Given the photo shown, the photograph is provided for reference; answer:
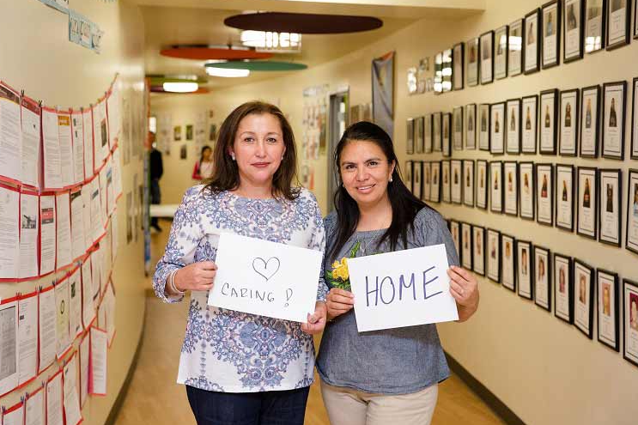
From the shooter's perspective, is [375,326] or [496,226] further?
[496,226]

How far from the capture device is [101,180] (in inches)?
153

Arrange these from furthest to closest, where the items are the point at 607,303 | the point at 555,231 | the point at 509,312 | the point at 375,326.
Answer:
the point at 509,312 > the point at 555,231 > the point at 607,303 > the point at 375,326

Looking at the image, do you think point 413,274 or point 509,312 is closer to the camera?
point 413,274

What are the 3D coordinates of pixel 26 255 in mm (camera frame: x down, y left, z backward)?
(139, 946, -2532)

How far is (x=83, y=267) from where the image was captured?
3.42 metres

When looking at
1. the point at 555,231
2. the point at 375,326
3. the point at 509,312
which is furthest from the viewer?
the point at 509,312

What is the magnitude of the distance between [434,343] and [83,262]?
1732 millimetres

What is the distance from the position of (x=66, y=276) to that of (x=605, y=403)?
2.34 metres

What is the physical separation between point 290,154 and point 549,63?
2247 millimetres

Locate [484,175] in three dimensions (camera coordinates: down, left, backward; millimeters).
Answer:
(-245, -1102, -5218)

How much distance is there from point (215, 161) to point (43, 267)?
856 mm

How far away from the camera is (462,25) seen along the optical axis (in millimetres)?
5722

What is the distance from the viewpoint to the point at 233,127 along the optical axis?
2242 millimetres

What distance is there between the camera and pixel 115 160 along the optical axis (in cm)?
446

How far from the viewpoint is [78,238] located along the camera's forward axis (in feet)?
10.8

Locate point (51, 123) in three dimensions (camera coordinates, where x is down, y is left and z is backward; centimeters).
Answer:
(-33, 97, -285)

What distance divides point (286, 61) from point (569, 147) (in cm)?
822

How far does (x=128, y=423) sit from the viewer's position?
485 centimetres

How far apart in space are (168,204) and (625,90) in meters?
16.6

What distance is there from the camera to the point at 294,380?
2.23 metres

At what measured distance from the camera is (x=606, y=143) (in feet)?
11.1
